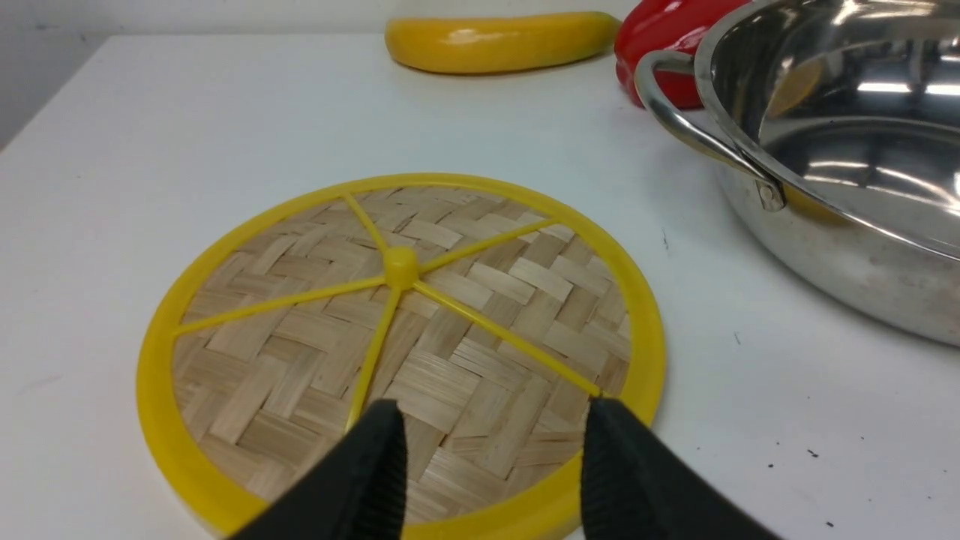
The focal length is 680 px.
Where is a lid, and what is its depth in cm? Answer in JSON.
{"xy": [428, 291], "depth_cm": 28.0}
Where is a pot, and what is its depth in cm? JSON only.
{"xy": [828, 73], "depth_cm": 41.1}
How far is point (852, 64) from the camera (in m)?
0.410
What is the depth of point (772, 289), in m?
0.330
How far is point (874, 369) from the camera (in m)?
0.295
